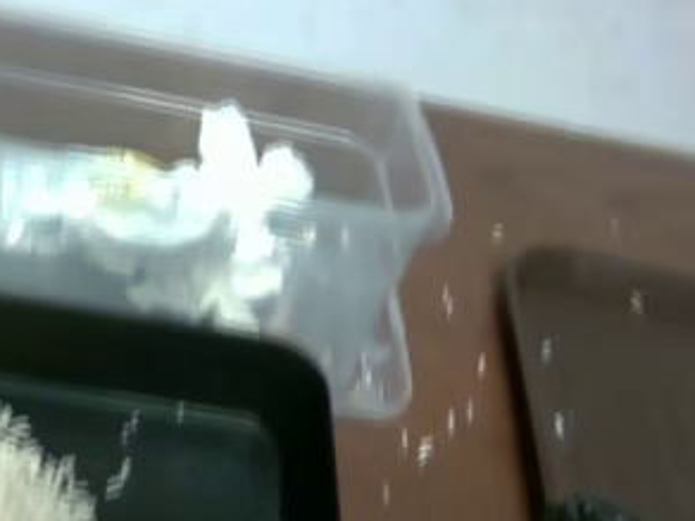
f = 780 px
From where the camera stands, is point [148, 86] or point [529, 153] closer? point [148, 86]
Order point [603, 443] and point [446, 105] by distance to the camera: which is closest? point [603, 443]
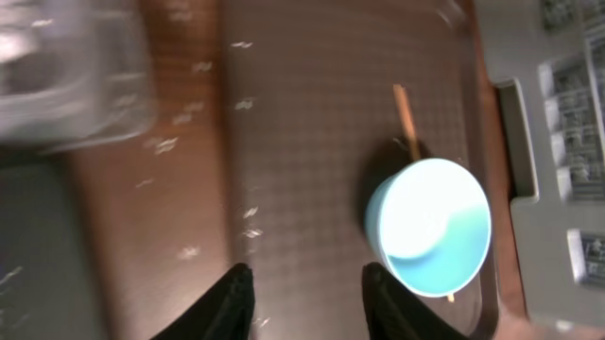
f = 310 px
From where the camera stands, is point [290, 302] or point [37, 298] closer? point [37, 298]
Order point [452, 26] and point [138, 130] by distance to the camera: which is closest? point [138, 130]
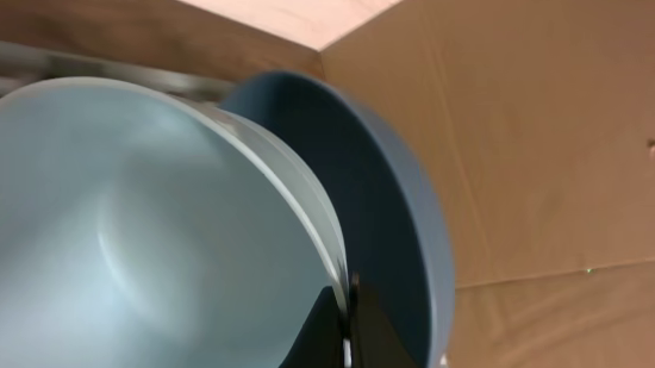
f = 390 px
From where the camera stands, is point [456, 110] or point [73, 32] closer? point [73, 32]
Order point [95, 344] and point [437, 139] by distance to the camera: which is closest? point [95, 344]
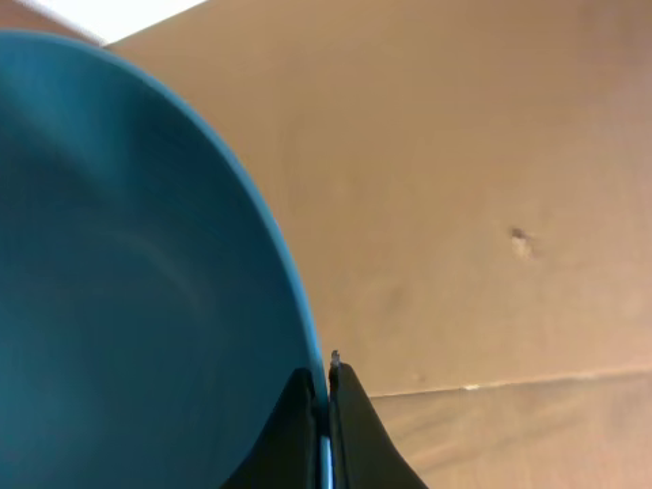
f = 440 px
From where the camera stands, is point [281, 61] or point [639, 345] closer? point [639, 345]
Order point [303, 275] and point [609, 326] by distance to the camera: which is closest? point [609, 326]
